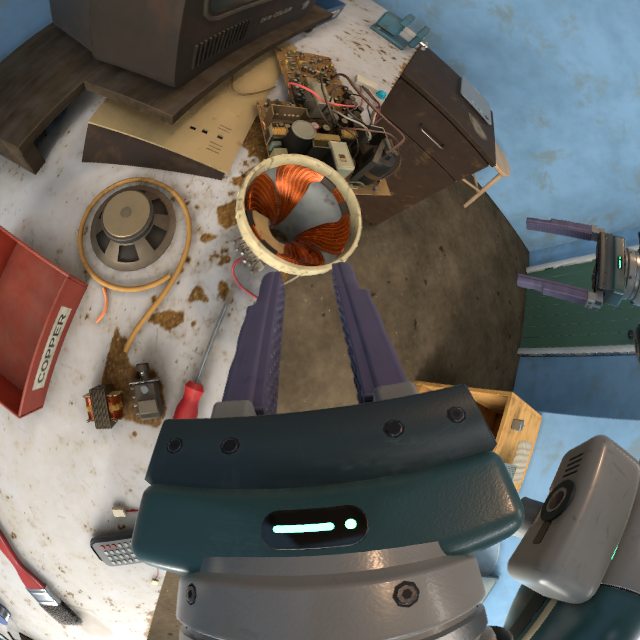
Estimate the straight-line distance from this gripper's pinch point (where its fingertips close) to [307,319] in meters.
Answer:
0.973

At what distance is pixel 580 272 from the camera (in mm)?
1612

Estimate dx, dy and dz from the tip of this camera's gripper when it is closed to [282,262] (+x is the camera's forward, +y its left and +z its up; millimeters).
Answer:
(53, 23, 22)

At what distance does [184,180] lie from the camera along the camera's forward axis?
0.275 m

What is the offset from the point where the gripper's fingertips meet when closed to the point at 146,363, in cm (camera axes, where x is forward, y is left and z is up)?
(7.2, 16.5, -6.8)

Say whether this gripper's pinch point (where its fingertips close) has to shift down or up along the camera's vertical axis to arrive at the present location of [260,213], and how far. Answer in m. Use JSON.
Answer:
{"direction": "up", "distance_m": 0.074}

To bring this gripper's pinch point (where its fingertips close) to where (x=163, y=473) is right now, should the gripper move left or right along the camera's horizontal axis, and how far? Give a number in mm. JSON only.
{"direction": "left", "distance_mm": 29}

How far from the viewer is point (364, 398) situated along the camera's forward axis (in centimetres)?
7.9

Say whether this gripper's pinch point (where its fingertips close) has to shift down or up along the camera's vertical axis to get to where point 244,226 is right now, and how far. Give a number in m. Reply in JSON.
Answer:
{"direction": "up", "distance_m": 0.050}

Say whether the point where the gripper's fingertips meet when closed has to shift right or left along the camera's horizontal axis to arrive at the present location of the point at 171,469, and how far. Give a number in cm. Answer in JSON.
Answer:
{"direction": "left", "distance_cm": 2.7}

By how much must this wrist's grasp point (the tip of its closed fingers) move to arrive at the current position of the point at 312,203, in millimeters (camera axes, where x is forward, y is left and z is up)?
(105, 1, 96)

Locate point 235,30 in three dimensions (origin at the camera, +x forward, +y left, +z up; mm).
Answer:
(188, 99, 340)

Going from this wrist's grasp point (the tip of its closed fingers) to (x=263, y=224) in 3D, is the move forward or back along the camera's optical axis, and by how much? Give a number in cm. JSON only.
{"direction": "forward", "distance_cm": 8.0}

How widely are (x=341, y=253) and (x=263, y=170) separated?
0.110 m

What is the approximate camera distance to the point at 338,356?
1188mm

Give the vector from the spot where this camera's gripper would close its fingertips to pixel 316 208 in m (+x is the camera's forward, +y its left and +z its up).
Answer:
(0.107, -0.004, 0.091)

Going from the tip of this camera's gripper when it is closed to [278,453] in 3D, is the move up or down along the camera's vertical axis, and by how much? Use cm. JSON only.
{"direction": "down", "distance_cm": 5.3}

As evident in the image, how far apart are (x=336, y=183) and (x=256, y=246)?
4.51 inches

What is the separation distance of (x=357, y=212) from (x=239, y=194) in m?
0.114

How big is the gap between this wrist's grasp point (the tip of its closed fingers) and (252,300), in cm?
15.4
